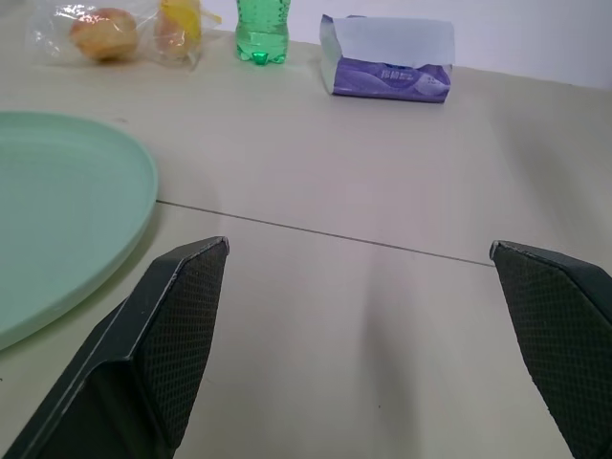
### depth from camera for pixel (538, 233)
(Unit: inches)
10.2 inches

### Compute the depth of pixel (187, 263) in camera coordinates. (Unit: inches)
3.0 inches

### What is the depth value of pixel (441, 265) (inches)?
8.5 inches

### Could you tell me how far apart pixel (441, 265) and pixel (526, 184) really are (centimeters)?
15.9 centimeters

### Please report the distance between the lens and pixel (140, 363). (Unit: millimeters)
58 millimeters

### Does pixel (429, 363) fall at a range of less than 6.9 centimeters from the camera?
no

